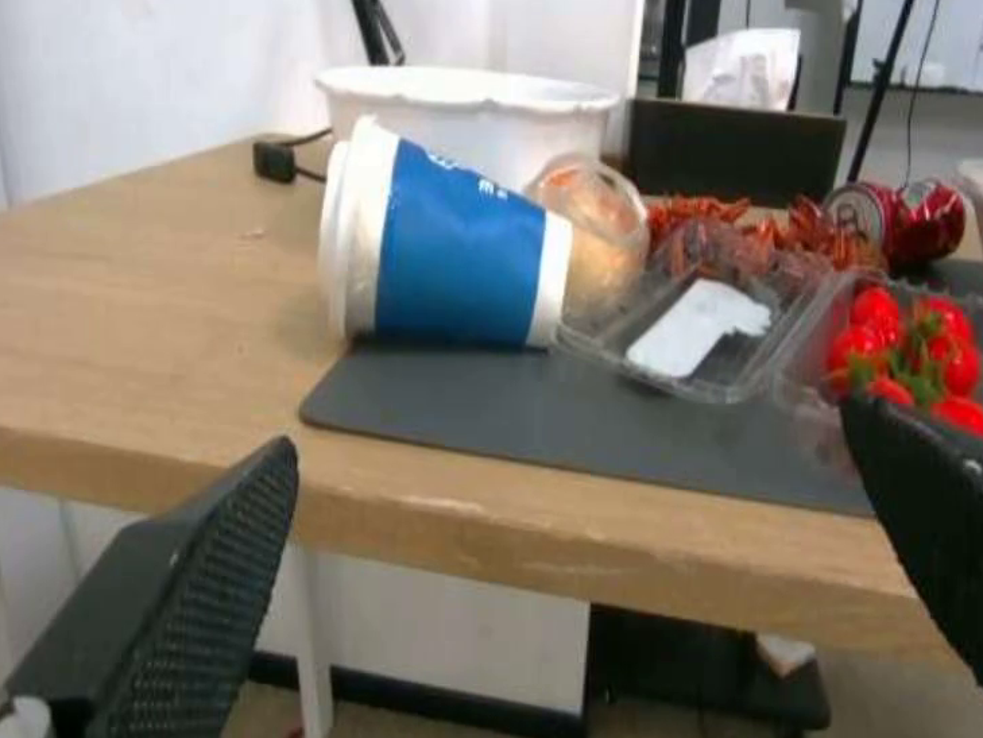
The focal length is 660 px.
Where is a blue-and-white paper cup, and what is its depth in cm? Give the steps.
Pixel: (430, 254)
Endpoints: (321, 223), (569, 250)
Span in the image = sqrt((569 - 321)^2 + (250 - 223)^2) = 249 px
True span ≈ 11.8 cm
Distance = focal length * true span / span in the image = 660 * 11.8 / 249 = 31.3 cm
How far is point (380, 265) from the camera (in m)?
0.304
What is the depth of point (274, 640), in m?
1.110
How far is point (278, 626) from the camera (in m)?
1.102
